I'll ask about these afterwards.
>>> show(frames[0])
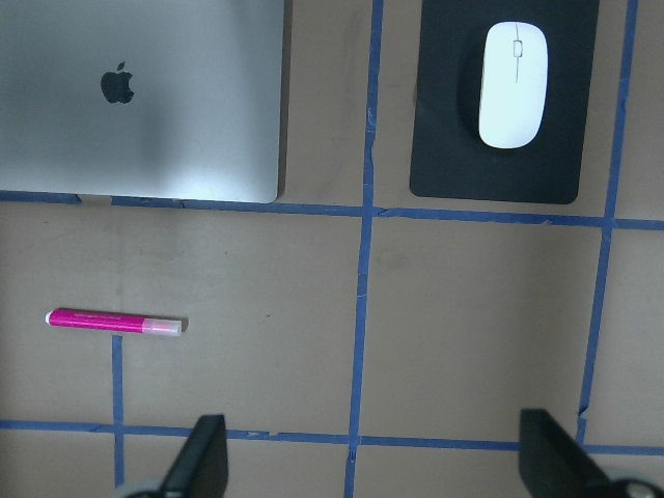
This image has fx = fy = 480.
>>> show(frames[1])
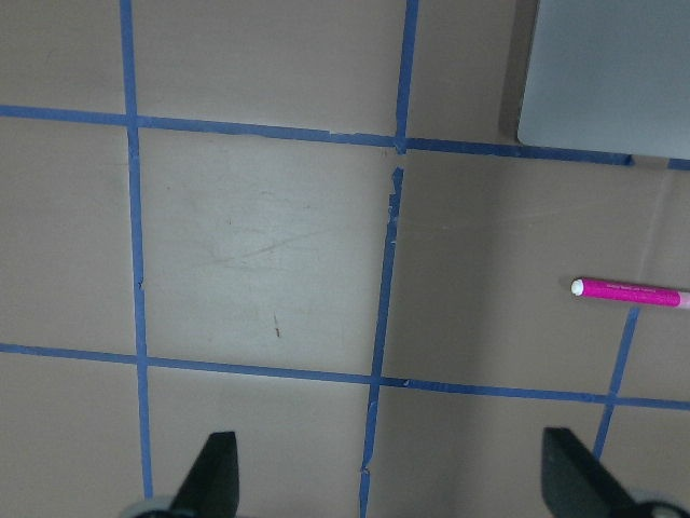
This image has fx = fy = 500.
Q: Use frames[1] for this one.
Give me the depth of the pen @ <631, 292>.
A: 465 millimeters
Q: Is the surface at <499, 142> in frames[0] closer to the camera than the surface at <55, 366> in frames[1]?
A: yes
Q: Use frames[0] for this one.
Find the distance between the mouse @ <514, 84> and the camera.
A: 437 millimeters
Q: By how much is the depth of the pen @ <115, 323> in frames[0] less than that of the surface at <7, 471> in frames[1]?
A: 85 millimeters
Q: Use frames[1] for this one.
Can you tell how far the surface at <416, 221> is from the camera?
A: 464 millimeters
